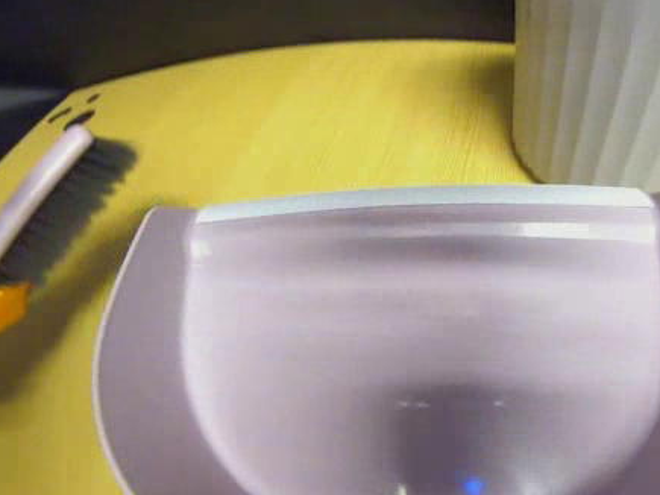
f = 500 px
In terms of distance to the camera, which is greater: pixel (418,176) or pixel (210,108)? Pixel (210,108)
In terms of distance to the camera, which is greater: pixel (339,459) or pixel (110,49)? Pixel (110,49)
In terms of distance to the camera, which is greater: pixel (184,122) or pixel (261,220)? Pixel (184,122)
